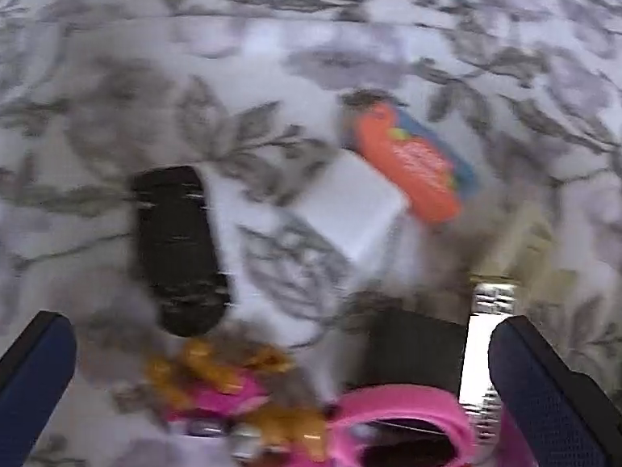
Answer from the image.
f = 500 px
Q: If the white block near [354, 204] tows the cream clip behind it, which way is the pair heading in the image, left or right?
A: left
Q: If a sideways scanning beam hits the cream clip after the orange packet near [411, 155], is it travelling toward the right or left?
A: right
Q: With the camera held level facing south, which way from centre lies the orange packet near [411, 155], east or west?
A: west
